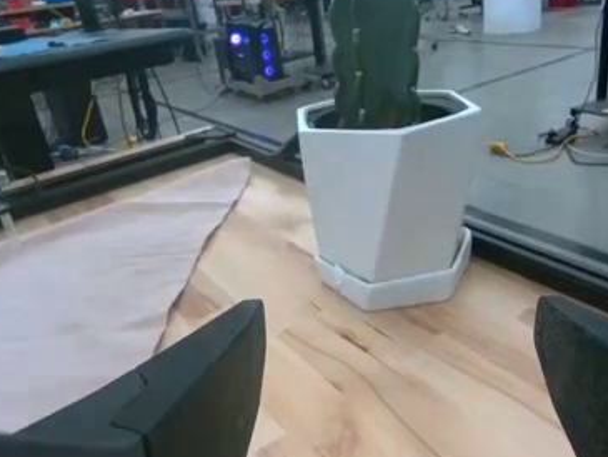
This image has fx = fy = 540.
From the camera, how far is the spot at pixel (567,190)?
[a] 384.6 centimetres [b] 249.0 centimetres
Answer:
b
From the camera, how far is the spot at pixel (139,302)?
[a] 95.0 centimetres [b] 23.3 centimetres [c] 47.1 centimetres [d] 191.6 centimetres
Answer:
c
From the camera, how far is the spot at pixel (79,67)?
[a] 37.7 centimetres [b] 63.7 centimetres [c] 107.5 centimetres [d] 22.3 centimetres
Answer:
c
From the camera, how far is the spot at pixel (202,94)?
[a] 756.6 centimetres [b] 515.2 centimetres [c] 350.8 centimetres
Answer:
b
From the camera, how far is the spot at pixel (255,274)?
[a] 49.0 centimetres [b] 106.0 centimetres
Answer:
a
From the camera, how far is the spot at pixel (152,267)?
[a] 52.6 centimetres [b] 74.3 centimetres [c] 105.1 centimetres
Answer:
a
